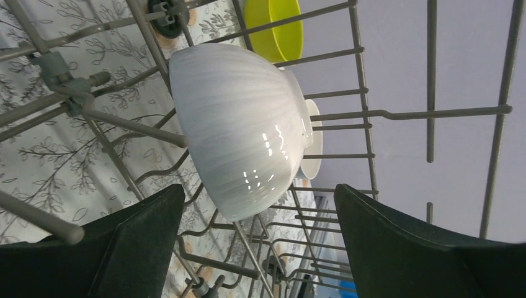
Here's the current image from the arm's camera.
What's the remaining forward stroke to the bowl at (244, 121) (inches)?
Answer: 0.6 inches
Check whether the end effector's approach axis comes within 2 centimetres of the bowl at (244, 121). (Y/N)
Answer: N
